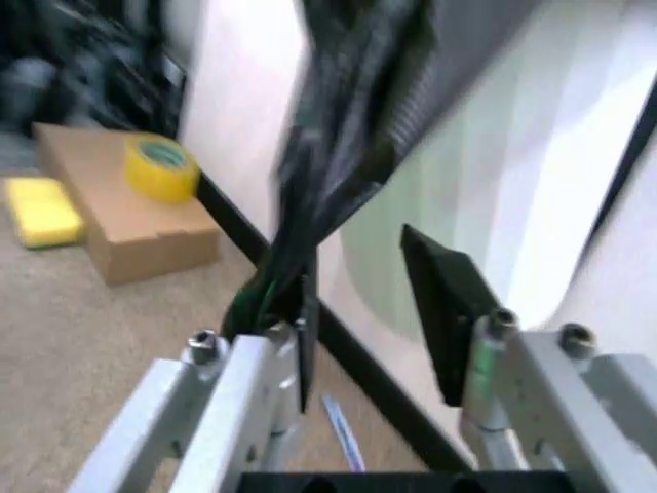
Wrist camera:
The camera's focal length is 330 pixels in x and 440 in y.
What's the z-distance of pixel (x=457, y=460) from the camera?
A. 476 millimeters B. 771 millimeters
A.
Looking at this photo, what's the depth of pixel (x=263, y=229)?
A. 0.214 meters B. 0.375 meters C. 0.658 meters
C.
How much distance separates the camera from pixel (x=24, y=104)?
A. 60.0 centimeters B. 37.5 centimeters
A.
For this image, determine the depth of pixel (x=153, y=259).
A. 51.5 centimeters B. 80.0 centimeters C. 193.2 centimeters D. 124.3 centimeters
A.
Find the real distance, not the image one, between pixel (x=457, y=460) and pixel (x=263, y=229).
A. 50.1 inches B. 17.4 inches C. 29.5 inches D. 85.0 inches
B.
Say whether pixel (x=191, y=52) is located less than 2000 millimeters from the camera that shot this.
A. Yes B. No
A.
